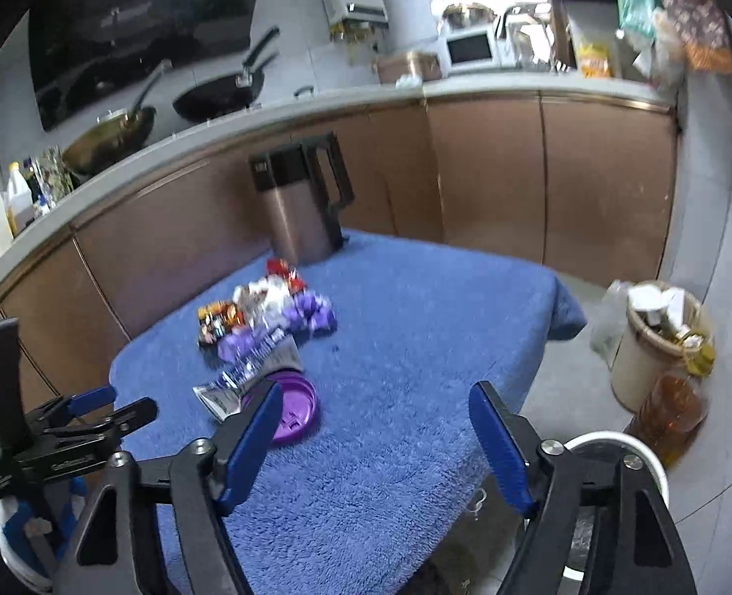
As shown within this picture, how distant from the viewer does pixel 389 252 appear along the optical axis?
55.6 centimetres

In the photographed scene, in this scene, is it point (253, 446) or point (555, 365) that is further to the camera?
point (555, 365)

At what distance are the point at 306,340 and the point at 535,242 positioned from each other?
944 millimetres

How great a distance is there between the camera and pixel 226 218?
0.629 metres

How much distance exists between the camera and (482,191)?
3.365ft

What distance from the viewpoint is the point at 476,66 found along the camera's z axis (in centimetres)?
112.3

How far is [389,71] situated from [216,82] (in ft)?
3.066

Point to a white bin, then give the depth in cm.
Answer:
(605, 450), 33.2 cm

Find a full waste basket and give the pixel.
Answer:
(652, 359)

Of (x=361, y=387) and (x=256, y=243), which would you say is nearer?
(x=361, y=387)

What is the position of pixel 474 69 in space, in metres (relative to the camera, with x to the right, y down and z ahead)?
(0.530, -1.152, 1.145)

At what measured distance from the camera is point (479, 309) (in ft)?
1.192

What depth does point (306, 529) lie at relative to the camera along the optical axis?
0.606ft

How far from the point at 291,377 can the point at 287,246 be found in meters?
0.330

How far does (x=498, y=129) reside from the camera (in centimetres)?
84.3

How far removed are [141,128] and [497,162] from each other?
1121 millimetres

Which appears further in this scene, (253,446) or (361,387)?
(361,387)

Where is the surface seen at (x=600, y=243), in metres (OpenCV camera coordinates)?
(0.777, -0.185, 0.786)

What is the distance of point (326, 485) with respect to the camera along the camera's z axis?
217 mm

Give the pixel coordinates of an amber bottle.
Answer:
(671, 414)
